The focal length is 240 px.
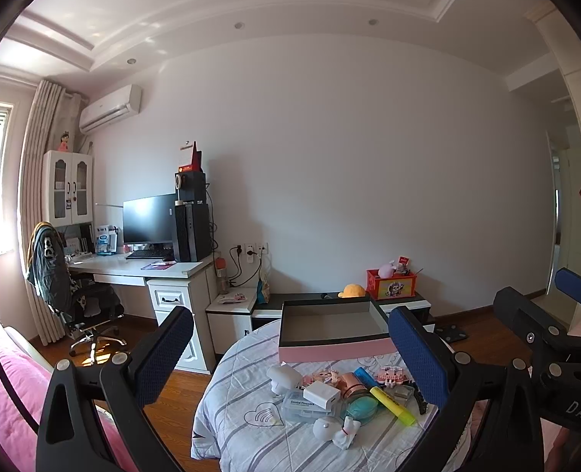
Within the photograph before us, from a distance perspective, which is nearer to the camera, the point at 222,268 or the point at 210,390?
the point at 210,390

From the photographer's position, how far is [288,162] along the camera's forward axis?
1.642 meters

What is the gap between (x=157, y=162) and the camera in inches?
66.30

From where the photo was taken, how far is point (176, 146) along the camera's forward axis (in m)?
1.663

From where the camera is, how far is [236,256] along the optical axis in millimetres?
1707

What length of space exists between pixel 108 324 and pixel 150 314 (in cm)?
46.0

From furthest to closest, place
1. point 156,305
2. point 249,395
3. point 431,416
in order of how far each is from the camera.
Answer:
1. point 156,305
2. point 249,395
3. point 431,416

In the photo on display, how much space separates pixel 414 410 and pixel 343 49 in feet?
7.445

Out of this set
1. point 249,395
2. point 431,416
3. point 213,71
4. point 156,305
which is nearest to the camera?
point 431,416

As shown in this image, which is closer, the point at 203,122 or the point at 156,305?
the point at 156,305

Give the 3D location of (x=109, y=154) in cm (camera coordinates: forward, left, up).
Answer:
(170.3, 177.8, 81.3)

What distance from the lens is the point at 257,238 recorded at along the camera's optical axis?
1.706 metres

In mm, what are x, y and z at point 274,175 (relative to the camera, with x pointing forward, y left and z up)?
(1654, 115, 439)

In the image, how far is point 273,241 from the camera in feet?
5.587

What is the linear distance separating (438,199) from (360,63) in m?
1.306

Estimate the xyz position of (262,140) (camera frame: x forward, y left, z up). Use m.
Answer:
(1.633, 0.208, 0.708)

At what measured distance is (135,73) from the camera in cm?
159.5

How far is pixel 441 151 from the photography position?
1565mm

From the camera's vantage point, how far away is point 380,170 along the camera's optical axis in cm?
161.5

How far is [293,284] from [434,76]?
226.4 centimetres

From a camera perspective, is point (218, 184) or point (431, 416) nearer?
point (431, 416)

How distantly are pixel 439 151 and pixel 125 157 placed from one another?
274.9 cm

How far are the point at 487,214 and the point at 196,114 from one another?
2.685 metres
